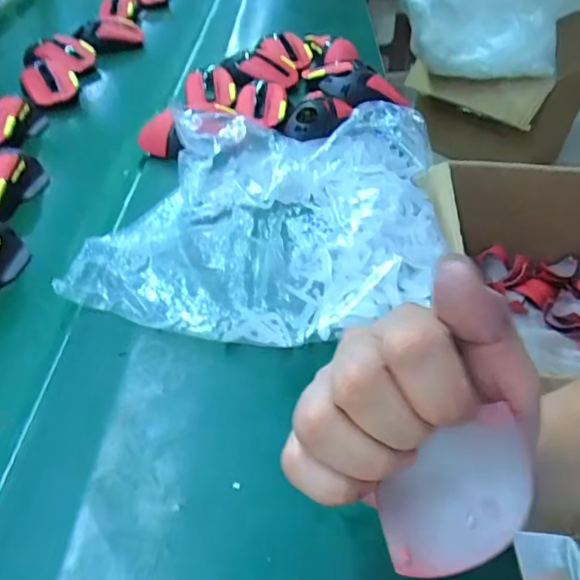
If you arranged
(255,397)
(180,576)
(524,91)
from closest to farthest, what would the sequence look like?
(180,576) → (255,397) → (524,91)

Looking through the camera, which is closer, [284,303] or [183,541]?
[183,541]

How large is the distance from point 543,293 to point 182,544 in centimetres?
67.0

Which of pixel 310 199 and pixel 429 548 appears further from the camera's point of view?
pixel 310 199

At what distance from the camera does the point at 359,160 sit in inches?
21.47

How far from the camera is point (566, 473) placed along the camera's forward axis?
0.258 meters

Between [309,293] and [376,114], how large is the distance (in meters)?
0.246

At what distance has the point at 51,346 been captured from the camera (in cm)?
39.2

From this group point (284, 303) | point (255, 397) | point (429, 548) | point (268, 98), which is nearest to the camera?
point (429, 548)

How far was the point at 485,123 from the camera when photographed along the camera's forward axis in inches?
63.73

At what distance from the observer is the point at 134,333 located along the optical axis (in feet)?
1.272

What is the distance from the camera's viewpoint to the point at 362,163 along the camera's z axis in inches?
21.34

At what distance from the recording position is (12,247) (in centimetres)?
45.3

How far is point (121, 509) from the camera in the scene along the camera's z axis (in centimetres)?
29.4

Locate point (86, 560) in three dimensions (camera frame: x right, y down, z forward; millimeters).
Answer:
(-110, 146, 274)

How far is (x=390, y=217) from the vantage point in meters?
0.473

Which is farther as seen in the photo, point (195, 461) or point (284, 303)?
point (284, 303)

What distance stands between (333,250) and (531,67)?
133.9 centimetres

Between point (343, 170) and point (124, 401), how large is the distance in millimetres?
310

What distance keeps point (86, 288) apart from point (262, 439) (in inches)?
7.28

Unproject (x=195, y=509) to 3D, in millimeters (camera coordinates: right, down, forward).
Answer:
(-56, 129, 297)

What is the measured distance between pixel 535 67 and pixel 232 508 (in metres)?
1.555

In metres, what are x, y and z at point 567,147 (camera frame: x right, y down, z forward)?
(0.957, -0.492, 1.748)
